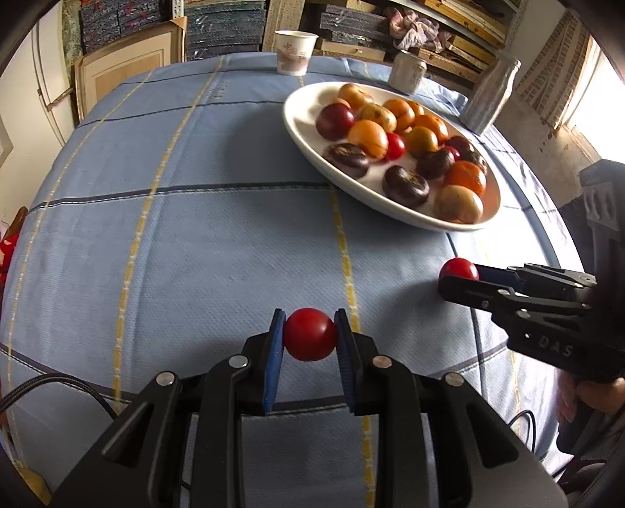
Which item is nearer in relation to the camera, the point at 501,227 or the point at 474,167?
the point at 474,167

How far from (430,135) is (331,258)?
0.593ft

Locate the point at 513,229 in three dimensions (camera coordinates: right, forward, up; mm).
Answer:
(269, 230, 37)

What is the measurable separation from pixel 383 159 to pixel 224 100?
224mm

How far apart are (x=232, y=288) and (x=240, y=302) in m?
0.011

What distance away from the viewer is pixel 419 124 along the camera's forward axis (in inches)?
9.13

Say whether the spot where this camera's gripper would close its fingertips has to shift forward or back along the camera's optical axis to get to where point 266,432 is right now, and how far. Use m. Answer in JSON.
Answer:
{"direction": "back", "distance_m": 0.022}

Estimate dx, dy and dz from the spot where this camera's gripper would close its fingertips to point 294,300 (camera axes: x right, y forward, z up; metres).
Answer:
(-0.009, 0.019, 0.008)

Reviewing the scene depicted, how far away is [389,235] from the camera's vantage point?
0.607 feet

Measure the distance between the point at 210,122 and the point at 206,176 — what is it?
98 mm

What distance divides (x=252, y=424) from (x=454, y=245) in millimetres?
213

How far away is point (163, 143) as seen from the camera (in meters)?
0.203

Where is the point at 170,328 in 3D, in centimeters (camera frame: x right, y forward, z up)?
(-8.6, 12.7, -4.3)

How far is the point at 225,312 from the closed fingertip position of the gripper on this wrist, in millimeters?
52

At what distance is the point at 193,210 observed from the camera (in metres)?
0.169

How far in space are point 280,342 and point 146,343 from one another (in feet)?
0.304

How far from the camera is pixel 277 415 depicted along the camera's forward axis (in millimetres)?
114

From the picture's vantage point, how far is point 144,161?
0.186 meters

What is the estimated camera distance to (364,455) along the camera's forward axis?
0.348ft

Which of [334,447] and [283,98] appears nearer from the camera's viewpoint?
[334,447]

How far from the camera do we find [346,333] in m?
0.096

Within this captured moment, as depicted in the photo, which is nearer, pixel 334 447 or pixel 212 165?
pixel 334 447

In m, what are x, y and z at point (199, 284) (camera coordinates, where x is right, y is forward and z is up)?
(-0.071, 0.144, -0.017)

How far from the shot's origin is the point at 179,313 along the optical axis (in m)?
0.132

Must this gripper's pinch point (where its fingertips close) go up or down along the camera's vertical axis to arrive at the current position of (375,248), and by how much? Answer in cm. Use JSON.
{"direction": "up", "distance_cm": 4.2}

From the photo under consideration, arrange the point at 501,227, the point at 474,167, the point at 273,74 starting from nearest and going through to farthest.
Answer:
the point at 474,167 → the point at 501,227 → the point at 273,74

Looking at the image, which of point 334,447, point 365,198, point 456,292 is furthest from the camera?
point 365,198
